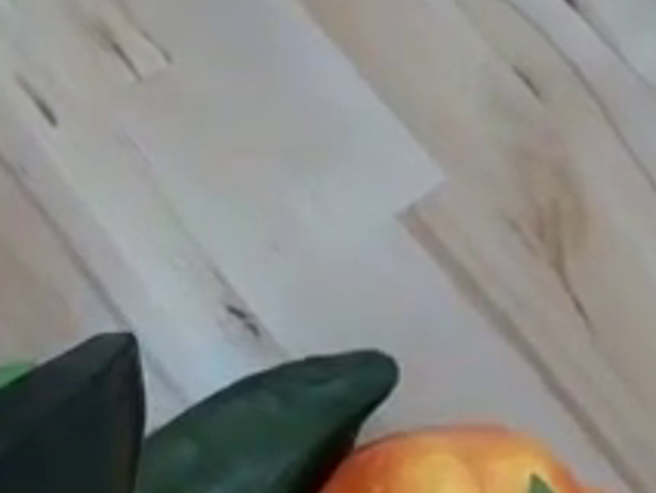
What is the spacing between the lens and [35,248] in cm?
24.9

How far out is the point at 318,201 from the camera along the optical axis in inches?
10.71

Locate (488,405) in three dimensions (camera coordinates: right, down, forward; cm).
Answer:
(4.2, 4.1, 26.0)

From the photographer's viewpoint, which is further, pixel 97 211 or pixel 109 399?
pixel 97 211

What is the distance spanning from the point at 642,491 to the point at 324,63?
0.147 m

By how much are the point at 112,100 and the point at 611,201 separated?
147 millimetres

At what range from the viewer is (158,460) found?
0.211m

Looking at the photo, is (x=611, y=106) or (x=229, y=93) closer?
(x=229, y=93)

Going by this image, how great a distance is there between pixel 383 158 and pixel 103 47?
0.273 feet

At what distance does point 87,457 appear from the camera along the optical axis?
0.092 meters

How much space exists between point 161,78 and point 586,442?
0.495 feet

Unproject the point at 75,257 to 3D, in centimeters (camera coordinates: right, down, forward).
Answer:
(-6.2, 0.2, 25.0)

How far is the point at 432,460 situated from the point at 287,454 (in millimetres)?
38

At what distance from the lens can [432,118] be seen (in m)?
0.291

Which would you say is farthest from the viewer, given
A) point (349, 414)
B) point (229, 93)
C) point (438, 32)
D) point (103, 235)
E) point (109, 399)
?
point (438, 32)

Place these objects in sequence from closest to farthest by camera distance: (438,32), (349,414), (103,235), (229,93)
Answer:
(349,414) → (103,235) → (229,93) → (438,32)

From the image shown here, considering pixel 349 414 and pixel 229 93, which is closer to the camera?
pixel 349 414

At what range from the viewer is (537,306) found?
0.901 feet

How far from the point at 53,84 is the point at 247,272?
7.3cm

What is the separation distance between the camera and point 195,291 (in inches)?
10.01

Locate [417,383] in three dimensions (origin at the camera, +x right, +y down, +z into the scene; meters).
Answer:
(0.023, 0.035, 0.258)

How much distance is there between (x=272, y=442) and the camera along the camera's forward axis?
21.7cm

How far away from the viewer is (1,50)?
0.267 metres
